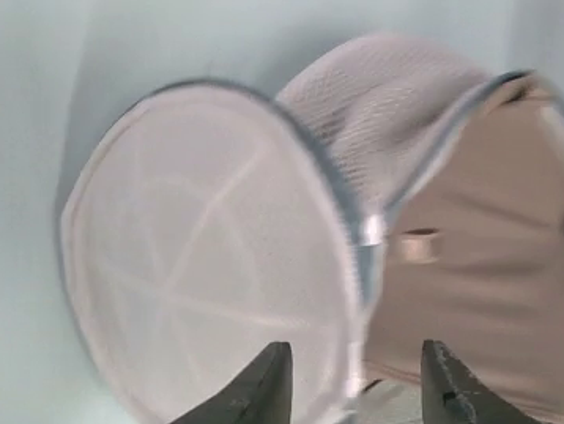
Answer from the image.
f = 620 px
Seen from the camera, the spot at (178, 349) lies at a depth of 23.2 centimeters.
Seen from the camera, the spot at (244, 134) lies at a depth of 21.3 centimeters.
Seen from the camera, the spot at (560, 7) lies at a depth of 39.4 centimeters.
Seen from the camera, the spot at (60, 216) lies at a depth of 29.7 centimeters.
